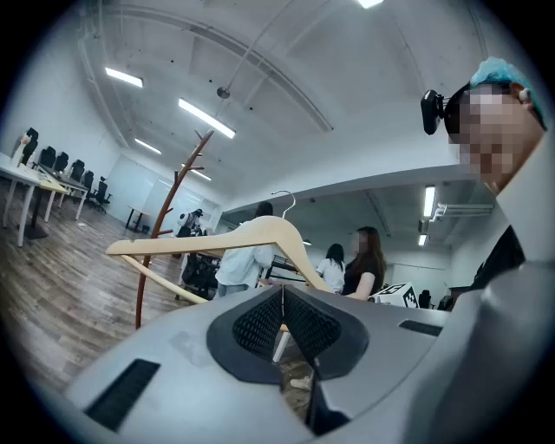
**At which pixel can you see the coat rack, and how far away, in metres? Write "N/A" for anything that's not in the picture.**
(158, 232), 0.54 m

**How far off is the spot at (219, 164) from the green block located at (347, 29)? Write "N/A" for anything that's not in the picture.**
N/A

